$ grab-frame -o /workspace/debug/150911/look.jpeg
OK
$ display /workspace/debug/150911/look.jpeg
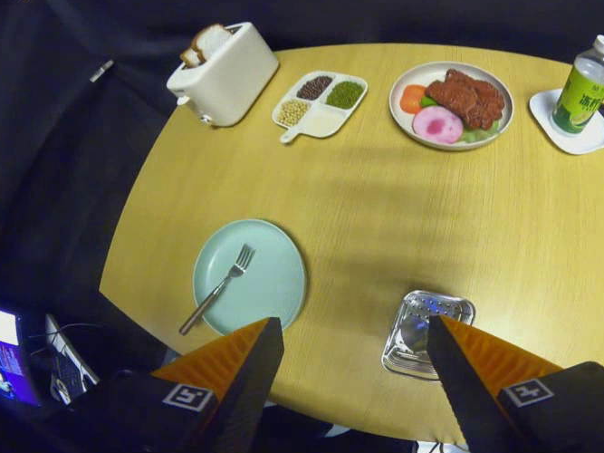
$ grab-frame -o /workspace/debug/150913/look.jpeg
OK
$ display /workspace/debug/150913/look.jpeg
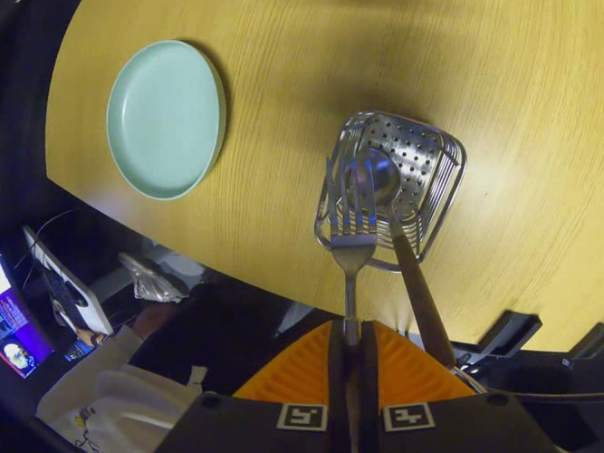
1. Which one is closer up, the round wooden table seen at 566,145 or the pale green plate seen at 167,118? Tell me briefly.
Going with the round wooden table.
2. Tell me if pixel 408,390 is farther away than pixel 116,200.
No.
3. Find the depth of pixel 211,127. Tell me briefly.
29.2 cm from the camera.
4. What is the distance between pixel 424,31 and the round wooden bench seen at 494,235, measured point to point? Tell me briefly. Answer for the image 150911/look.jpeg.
53.6 cm
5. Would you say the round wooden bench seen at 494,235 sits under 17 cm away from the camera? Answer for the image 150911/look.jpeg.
No.
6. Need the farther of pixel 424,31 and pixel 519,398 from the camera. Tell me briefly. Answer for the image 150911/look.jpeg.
The more distant is pixel 424,31.
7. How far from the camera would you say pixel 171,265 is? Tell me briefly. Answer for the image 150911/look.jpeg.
Maybe 53.4 cm.
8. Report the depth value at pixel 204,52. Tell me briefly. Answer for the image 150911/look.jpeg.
I'd estimate 46.8 cm.
